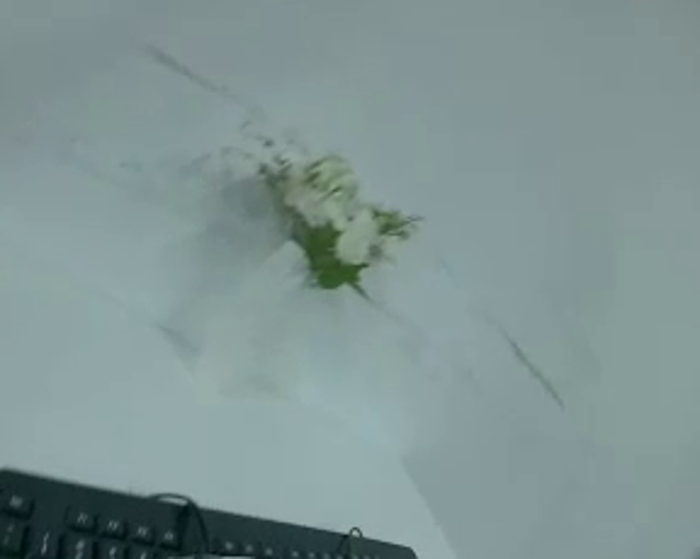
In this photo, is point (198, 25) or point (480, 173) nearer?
point (198, 25)

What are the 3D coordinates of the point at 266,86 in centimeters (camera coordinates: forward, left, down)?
(46.5, 9.2, -25.4)

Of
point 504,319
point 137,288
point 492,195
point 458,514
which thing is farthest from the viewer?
point 458,514

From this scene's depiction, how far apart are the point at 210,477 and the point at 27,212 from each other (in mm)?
425

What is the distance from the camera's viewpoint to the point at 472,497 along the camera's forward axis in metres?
0.900

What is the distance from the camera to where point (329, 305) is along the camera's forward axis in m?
0.572

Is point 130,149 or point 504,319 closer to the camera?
point 130,149

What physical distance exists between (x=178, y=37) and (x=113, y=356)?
1.337ft

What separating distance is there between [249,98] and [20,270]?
36.6 centimetres

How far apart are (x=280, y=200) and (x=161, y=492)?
371mm

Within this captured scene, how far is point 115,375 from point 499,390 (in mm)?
743

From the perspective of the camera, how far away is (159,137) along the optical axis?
425mm

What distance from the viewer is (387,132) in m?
0.543

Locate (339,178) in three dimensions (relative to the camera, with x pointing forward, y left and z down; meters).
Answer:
(0.437, 0.009, -0.115)

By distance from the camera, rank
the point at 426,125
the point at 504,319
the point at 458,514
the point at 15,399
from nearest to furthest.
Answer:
the point at 15,399 → the point at 426,125 → the point at 504,319 → the point at 458,514

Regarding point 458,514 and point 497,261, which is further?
point 458,514

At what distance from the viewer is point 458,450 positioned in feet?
2.645

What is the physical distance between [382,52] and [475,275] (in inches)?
14.63

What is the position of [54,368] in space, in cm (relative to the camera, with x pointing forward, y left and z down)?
(25.5, 26.6, 7.3)

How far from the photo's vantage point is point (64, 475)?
6.96 inches

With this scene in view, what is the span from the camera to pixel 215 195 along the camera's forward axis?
0.466 metres

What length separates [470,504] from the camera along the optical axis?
910 millimetres

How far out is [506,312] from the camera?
2.366ft
